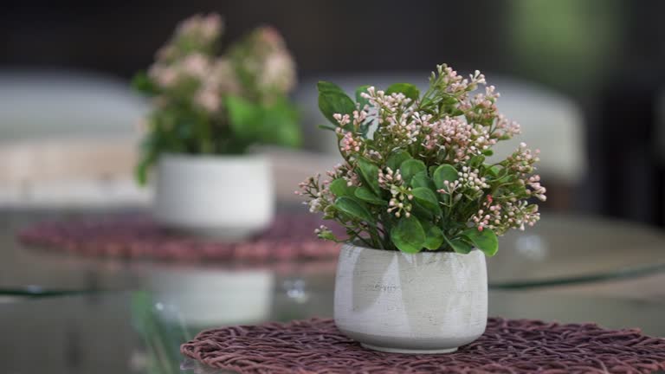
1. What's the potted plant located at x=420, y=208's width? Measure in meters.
0.2 m
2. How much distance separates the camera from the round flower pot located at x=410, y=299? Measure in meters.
1.2 m
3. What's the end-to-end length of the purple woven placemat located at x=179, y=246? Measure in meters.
0.4 m
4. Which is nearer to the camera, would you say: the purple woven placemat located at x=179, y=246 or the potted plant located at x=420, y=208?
the potted plant
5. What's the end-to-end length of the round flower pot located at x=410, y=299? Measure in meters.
0.1 m
